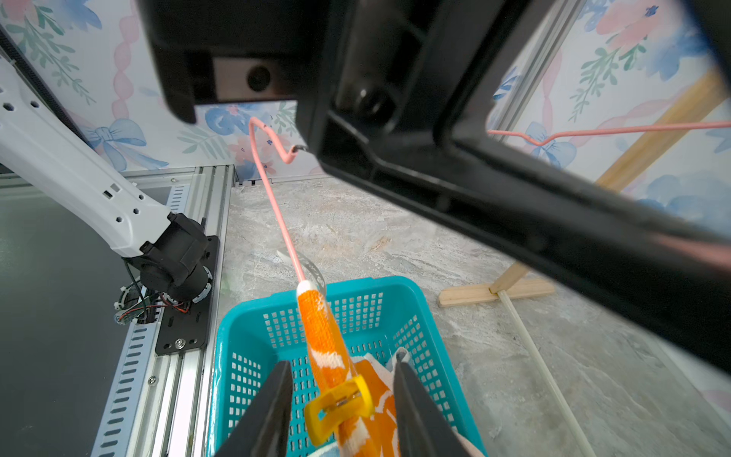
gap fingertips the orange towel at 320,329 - 0.04 meters.
